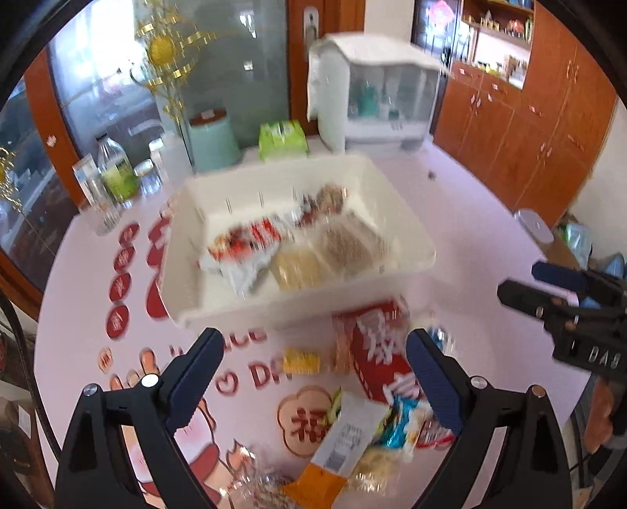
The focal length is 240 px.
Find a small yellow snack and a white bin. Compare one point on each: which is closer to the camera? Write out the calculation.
Small yellow snack: at (297, 361), depth ≈ 25.1 cm
White bin: at (199, 299), depth ≈ 30.5 cm
Compare the depths: 25.1 < 30.5
Closer: small yellow snack
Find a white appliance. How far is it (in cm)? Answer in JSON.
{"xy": [371, 87], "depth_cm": 38.1}
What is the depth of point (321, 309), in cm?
27.5
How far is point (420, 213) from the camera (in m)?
0.422
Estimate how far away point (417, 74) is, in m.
0.359
